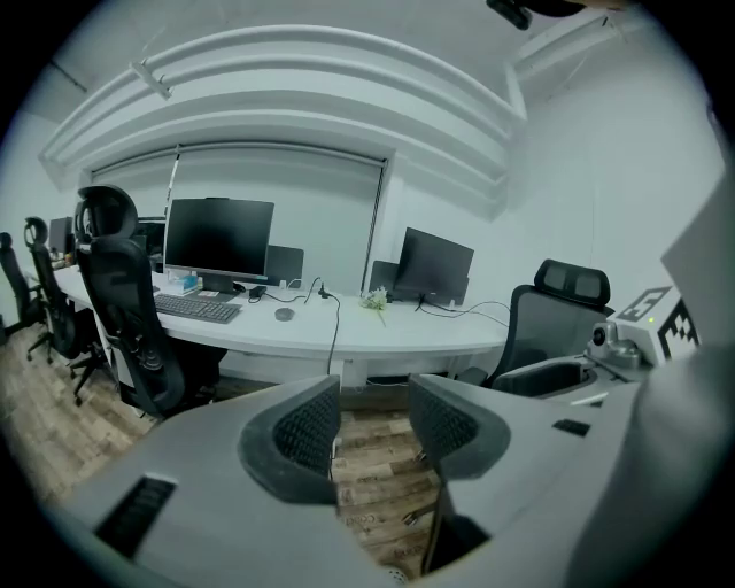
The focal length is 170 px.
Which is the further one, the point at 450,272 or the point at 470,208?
the point at 470,208

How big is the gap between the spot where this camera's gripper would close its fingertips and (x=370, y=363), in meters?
1.310

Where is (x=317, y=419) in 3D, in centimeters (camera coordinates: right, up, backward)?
(-2.5, -6.0, -6.9)

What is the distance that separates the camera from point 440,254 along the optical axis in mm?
1014

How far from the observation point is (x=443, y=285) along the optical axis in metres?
1.108

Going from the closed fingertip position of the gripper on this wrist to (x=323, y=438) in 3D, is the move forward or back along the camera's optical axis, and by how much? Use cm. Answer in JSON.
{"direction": "back", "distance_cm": 3.9}

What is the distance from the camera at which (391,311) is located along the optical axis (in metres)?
0.921

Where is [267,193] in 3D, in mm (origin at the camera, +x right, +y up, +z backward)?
(-737, 709, -1031)

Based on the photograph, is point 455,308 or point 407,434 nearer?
point 407,434

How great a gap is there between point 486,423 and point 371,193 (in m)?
1.394

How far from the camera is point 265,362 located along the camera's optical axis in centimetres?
118.3

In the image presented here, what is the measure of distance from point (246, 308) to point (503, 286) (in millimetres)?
1628

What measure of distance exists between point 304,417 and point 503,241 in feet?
5.324

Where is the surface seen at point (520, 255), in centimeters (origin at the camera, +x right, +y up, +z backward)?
(110.7, 27.2, -102.3)

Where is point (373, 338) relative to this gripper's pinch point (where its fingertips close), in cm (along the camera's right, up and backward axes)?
(0.5, -10.7, -48.0)

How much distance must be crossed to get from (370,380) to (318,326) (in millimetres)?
983

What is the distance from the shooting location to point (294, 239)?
1157 millimetres

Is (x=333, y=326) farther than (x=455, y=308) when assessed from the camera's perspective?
No

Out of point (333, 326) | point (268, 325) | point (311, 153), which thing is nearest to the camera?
point (268, 325)

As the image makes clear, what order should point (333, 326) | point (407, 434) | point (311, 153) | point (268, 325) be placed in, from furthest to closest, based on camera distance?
point (311, 153), point (407, 434), point (333, 326), point (268, 325)

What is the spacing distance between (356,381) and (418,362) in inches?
21.86

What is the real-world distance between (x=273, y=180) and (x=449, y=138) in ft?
4.244

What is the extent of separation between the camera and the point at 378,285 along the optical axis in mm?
1095

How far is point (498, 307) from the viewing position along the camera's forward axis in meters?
1.162

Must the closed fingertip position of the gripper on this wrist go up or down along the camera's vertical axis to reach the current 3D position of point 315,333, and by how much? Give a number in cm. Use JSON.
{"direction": "down", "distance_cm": 8.2}

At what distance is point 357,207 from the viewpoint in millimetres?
1199

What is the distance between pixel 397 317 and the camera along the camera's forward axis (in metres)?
0.848
